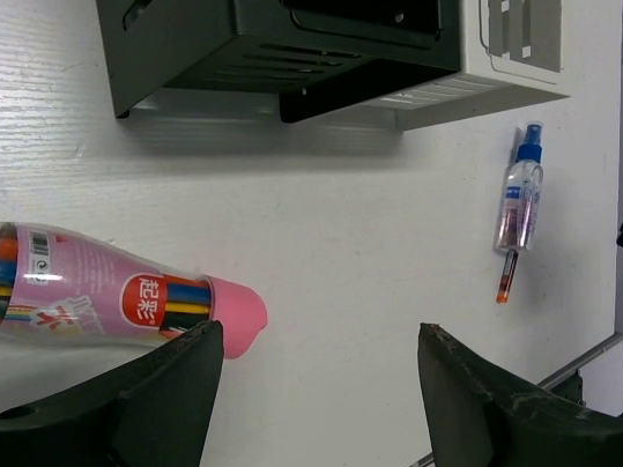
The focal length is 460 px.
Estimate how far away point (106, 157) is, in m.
0.225
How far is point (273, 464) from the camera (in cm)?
30.7
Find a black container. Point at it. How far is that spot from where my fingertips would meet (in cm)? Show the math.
Where the fingertips would meet: pixel (318, 332), depth: about 14.9 cm
Black container: pixel (391, 46), depth: about 16.4 cm
Forward = object depth - fingertip depth = 16.4 - 14.9 = 1.5 cm
Right of the fingertips: about 2.6 cm
Down from the fingertips: about -10.2 cm
Total distance = sqrt(forward^2 + right^2 + down^2) = sqrt(1.5^2 + 2.6^2 + (-10.2)^2) = 10.6 cm
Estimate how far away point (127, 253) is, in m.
0.207
